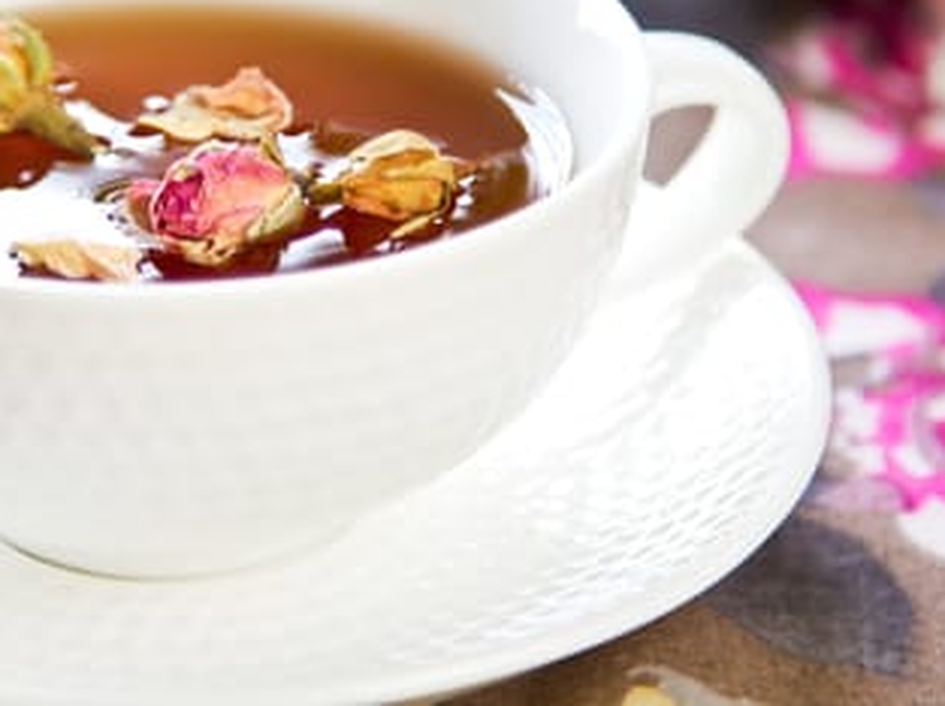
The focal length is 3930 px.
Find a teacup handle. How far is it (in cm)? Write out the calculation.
Pixel: (711, 164)
Edge pixels: (671, 276), (735, 52)
Apparent span = √((735 − 671)² + (276 − 52)²) = 233 px
Physical span ≈ 2.5 cm
Depth = focal length × physical span ÷ apparent span = 3930 × 2.5 ÷ 233 = 42.2 cm
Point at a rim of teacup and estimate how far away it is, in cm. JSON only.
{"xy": [158, 291], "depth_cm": 35.2}
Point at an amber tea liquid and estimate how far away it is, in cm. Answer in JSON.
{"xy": [155, 70], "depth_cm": 42.6}
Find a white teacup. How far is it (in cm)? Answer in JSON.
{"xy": [188, 357], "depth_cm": 35.5}
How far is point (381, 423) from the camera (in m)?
0.367
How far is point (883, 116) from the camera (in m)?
0.524
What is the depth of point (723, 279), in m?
0.430
